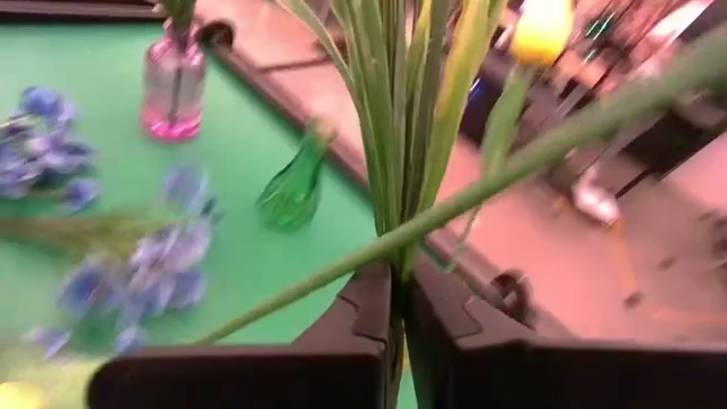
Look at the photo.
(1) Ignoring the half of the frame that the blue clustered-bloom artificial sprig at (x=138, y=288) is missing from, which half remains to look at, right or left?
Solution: left
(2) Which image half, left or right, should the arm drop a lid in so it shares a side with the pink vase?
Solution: left
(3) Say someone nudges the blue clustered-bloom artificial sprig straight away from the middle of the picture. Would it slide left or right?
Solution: left
